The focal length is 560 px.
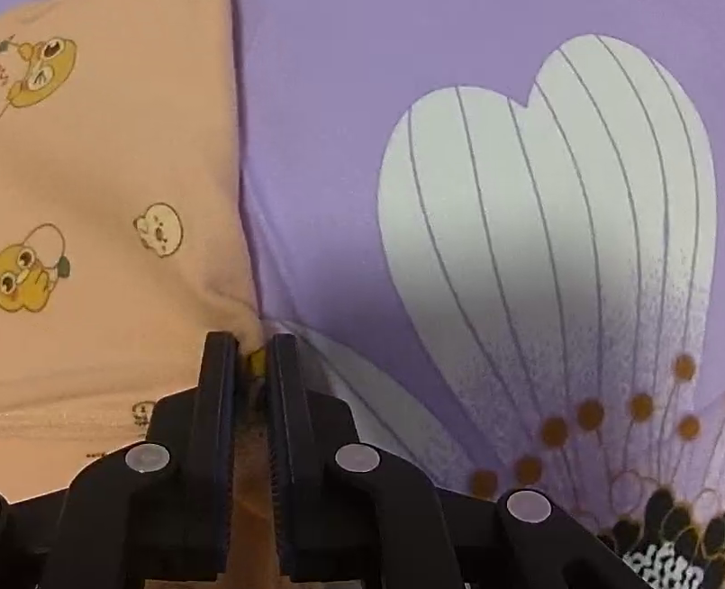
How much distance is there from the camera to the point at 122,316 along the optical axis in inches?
4.65

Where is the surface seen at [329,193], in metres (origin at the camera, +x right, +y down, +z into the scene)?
(-0.008, -0.023, 0.127)

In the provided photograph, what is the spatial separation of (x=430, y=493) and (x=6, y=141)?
149 mm

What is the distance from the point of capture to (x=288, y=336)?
0.114 meters

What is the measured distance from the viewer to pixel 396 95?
0.133m

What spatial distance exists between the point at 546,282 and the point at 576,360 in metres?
0.018

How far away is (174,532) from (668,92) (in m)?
0.147

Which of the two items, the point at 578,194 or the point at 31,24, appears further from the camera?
the point at 31,24

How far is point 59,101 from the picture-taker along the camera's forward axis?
0.135 m

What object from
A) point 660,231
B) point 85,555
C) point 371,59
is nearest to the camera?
point 85,555

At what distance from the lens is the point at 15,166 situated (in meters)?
0.135

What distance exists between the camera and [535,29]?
0.135m

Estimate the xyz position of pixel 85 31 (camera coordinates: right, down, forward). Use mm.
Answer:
(-84, -80, 142)

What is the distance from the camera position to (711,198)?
11.6 cm

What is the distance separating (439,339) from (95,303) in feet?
0.256

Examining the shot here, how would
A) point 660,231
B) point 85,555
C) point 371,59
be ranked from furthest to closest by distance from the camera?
1. point 371,59
2. point 660,231
3. point 85,555

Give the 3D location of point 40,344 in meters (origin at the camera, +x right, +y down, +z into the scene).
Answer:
(-0.077, 0.014, 0.118)

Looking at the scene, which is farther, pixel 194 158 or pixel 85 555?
pixel 194 158

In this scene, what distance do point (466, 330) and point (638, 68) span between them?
8.5 centimetres

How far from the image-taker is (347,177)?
0.128m

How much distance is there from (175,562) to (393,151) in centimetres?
9.9

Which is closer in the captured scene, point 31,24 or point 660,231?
point 660,231

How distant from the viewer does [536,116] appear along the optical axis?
0.127 metres
